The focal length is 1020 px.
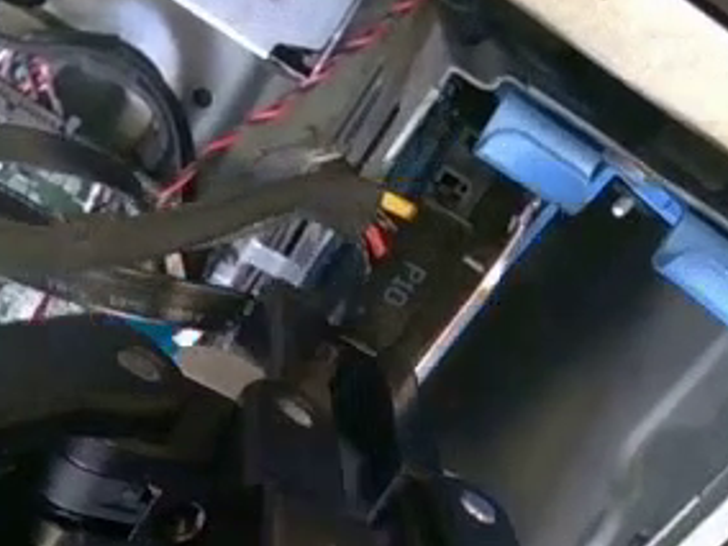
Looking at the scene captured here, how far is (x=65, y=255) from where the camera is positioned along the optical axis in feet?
0.430

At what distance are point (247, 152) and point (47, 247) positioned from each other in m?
0.149

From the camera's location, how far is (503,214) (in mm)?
150

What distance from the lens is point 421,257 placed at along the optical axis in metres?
0.152

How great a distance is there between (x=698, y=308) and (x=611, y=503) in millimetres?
39

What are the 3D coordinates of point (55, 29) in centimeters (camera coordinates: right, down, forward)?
(-8.2, -6.4, 27.3)

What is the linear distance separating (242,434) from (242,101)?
0.187 m

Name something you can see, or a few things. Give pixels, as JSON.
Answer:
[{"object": "black wire", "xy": [26, 214]}]

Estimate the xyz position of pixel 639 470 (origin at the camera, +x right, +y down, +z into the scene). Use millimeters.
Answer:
(48, 34, 177)

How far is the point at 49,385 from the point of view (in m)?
0.098

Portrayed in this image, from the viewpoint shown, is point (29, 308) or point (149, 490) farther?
point (29, 308)

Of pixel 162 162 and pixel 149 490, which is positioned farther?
pixel 162 162

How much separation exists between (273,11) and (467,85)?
0.062m

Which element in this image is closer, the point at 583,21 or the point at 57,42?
the point at 583,21

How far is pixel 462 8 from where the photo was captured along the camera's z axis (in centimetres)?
14.8

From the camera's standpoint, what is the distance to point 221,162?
0.284 m

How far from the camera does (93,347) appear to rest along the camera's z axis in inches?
4.27

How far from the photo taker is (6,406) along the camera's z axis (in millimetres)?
92
